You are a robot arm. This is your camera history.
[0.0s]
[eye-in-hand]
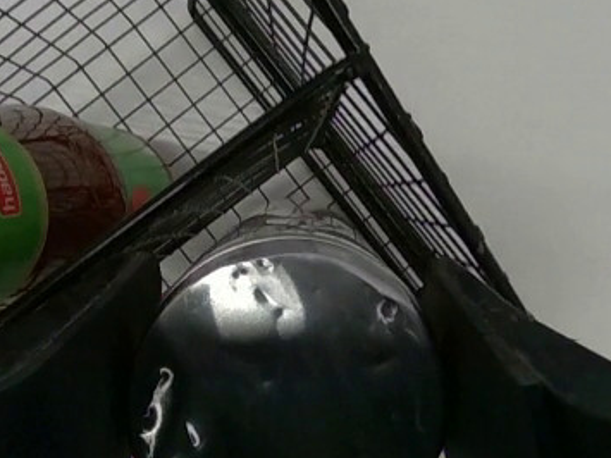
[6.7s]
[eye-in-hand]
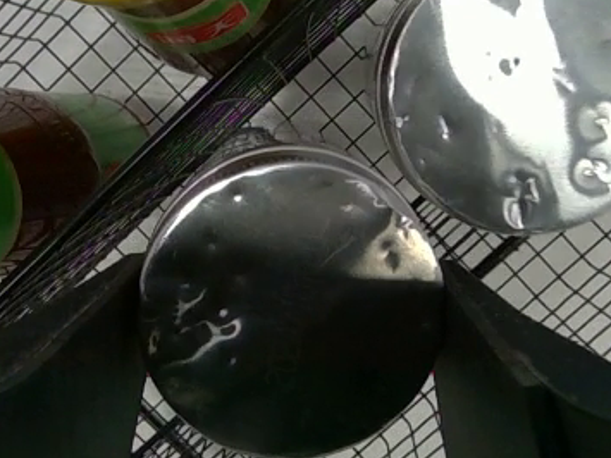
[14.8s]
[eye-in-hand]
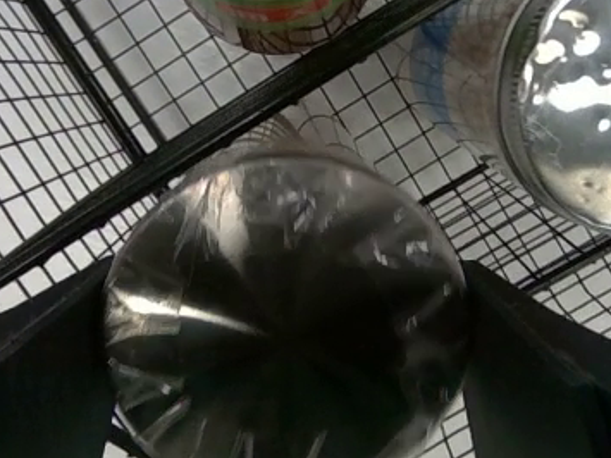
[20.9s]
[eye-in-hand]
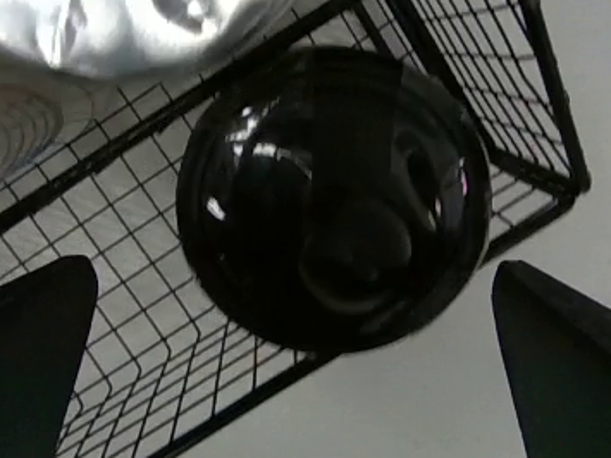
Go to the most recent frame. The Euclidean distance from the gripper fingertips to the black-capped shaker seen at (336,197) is 0.033 meters.
